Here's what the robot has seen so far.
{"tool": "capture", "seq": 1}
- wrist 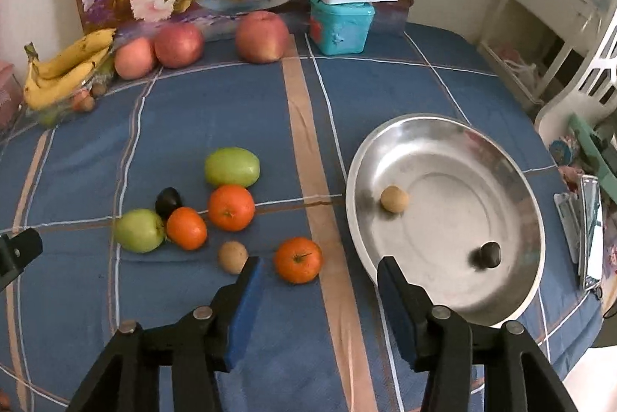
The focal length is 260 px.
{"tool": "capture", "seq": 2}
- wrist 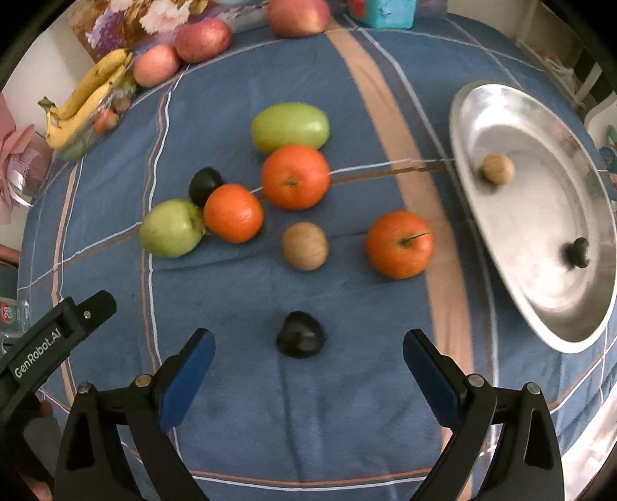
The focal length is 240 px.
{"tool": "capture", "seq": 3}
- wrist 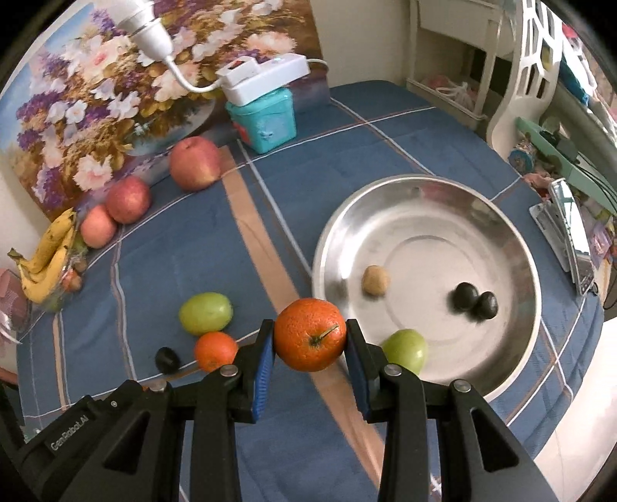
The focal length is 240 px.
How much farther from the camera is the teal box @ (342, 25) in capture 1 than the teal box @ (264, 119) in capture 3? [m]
0.04 meters.
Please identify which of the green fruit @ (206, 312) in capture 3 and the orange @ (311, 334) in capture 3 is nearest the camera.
The orange.
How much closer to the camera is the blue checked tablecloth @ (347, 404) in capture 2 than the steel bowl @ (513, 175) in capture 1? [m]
0.13 meters.
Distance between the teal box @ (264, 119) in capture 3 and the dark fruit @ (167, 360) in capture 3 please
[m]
0.31 meters.
